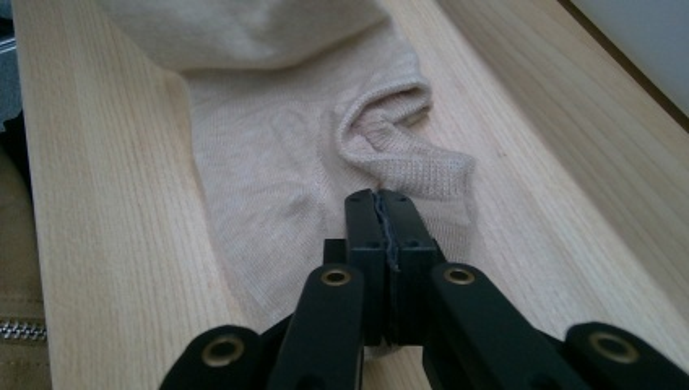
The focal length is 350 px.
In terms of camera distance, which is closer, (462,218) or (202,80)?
(462,218)

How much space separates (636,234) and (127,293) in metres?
0.16

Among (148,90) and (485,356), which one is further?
(148,90)

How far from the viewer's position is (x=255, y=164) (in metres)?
0.12

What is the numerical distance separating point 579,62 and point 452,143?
62 mm

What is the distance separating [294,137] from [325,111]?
0.044 ft

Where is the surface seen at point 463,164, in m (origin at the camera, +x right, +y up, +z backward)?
(0.035, 0.009, -0.102)

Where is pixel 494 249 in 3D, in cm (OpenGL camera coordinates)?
(4.7, -1.7, -11.1)

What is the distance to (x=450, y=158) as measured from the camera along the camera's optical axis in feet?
0.34

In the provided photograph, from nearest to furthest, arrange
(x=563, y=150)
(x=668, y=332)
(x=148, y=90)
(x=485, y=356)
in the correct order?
(x=485, y=356)
(x=668, y=332)
(x=563, y=150)
(x=148, y=90)

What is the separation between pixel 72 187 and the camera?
12.8 cm

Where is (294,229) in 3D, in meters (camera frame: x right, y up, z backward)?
(-0.014, -0.010, -0.103)

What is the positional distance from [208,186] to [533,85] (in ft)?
0.41

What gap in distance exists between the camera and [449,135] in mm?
127

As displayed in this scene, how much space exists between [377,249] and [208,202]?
0.250 ft

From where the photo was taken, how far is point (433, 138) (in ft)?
0.41

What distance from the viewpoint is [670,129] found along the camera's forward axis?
0.401 feet

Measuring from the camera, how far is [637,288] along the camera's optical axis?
10.4 cm

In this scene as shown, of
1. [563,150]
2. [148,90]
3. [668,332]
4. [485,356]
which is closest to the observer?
[485,356]

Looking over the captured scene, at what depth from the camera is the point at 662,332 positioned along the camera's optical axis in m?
0.10

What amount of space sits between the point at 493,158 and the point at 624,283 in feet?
0.18

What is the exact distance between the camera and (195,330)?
0.352 feet

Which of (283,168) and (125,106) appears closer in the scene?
(283,168)
